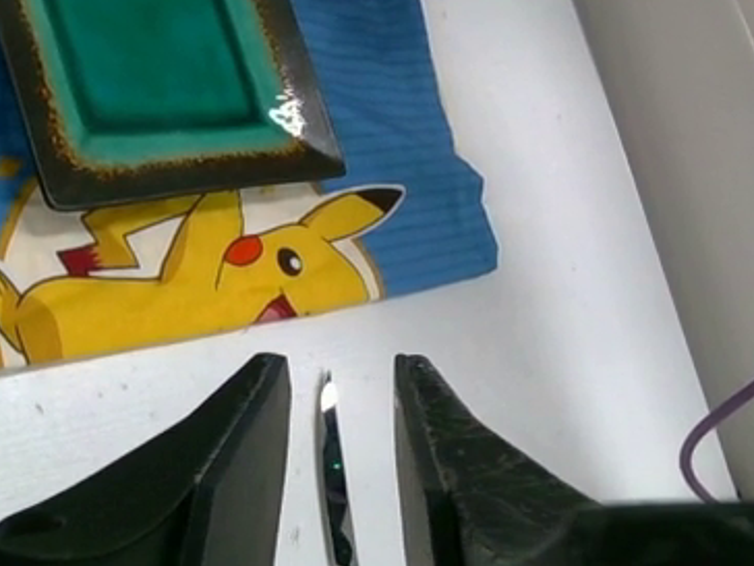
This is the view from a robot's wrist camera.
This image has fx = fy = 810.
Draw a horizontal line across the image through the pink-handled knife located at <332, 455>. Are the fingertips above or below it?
above
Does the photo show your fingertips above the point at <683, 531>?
yes
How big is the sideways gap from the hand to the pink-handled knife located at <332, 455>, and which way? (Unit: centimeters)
left 1.4
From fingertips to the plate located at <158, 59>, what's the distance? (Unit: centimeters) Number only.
35.6
